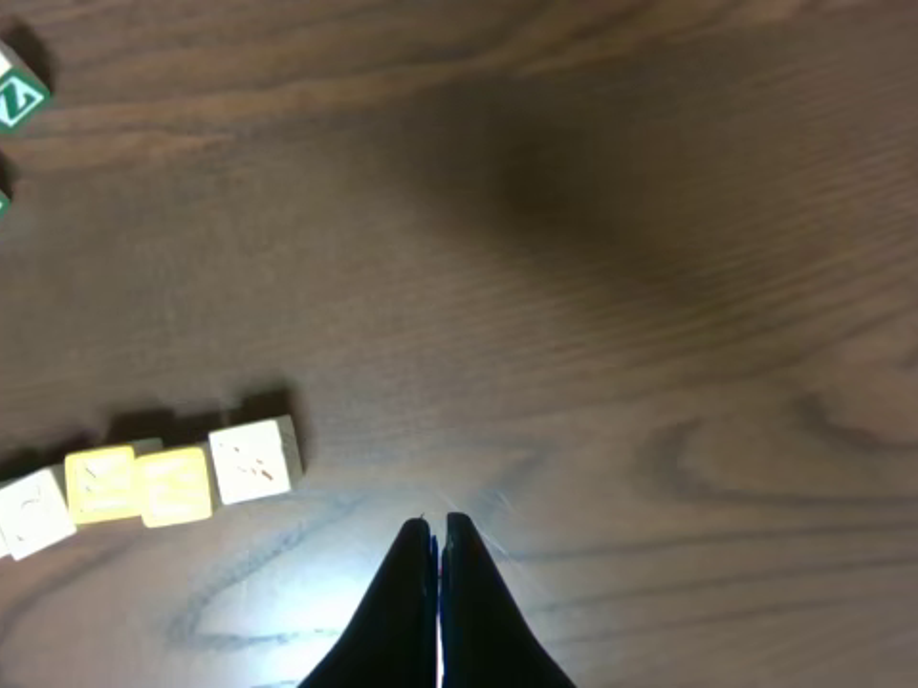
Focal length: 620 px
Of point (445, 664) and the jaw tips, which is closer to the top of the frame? The jaw tips.
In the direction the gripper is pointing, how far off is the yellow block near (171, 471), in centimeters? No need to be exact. About 14 cm.
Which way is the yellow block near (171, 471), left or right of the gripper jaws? Left.
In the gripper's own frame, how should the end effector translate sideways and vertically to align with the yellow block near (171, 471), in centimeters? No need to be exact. 11 cm left, 9 cm down.
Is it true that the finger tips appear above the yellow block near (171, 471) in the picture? No.
